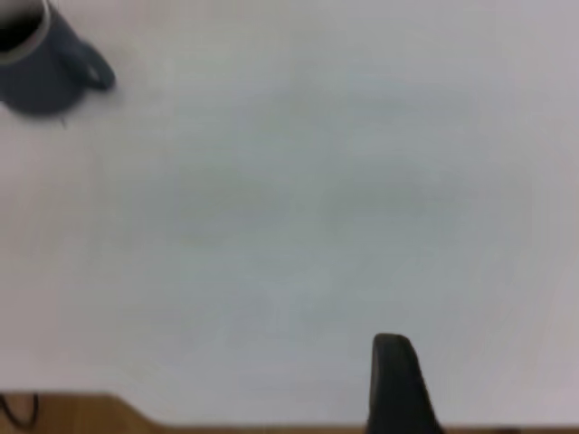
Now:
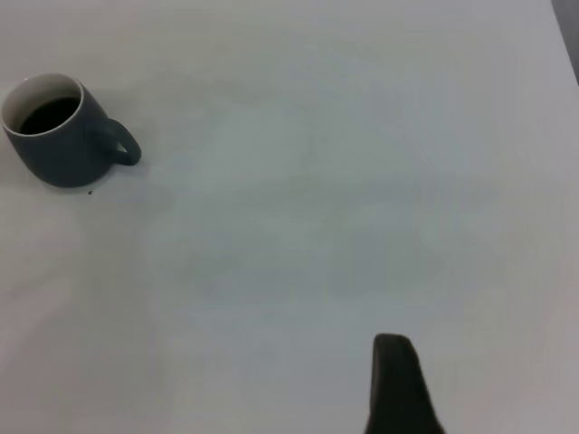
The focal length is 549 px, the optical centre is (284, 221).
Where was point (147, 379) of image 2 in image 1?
[133, 317]
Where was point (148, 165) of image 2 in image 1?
[125, 91]
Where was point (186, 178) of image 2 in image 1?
[166, 106]
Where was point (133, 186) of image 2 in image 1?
[109, 115]
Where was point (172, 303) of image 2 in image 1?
[155, 240]
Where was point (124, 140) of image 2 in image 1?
[95, 63]
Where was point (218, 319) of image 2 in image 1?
[204, 256]
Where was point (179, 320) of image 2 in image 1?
[164, 257]
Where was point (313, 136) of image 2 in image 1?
[302, 60]
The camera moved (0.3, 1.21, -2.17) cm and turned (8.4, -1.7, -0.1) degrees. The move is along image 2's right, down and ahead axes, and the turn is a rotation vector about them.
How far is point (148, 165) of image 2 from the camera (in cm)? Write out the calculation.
In image 1: (125, 91)
Lens distortion: small
With the camera's turn undone = (125, 91) rotated by (-8.4, 1.7, 0.1) degrees = (146, 174)
Shift in y = 174 - 165 = 9 px, too small to triangulate
Depth by eye ~ 57.0 cm
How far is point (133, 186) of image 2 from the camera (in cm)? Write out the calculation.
In image 1: (109, 115)
Lens distortion: small
With the camera's turn undone = (109, 115) rotated by (-8.4, 1.7, 0.1) degrees = (130, 197)
Shift in y = 197 - 186 = 11 px
Pixels from centre = 197 - 221 = -24 px
Depth = (focal length * move down - pixels from centre * move ahead) / shift = (549 * 1.21 - (-24) * (-2.17)) / 11 = (664.29 - 52.08) / 11 = 612.21 / 11 = 55.7 cm
